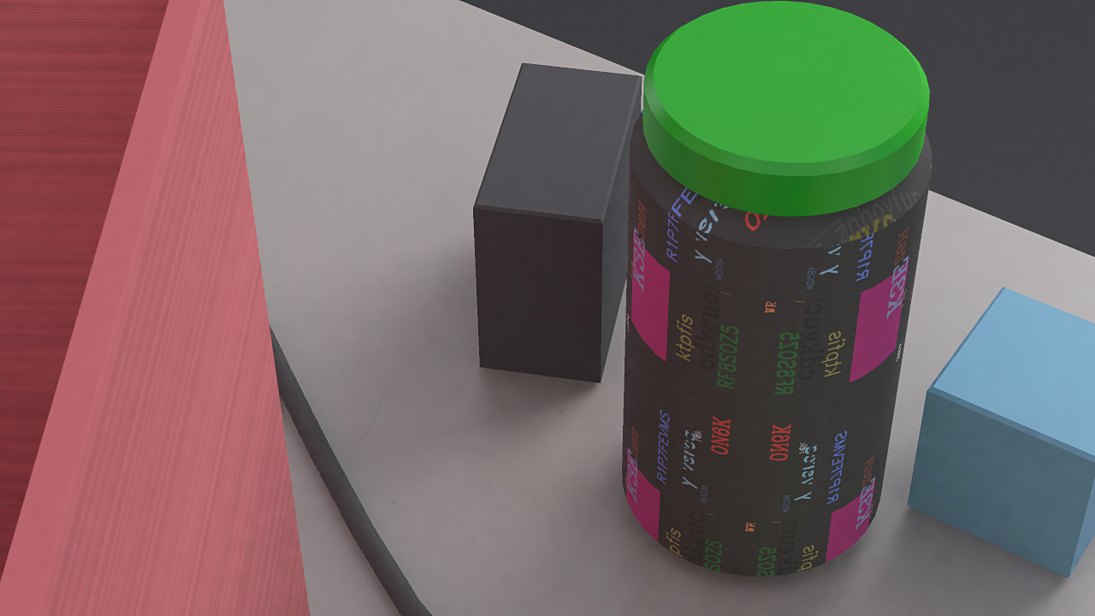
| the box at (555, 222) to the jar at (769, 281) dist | 10.1cm |
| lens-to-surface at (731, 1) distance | 176.6cm |
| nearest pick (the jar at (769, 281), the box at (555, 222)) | the jar |
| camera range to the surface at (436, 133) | 65.6cm |
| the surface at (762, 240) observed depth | 44.1cm |
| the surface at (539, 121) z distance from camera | 56.3cm |
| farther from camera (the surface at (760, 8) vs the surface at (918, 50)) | the surface at (918, 50) |
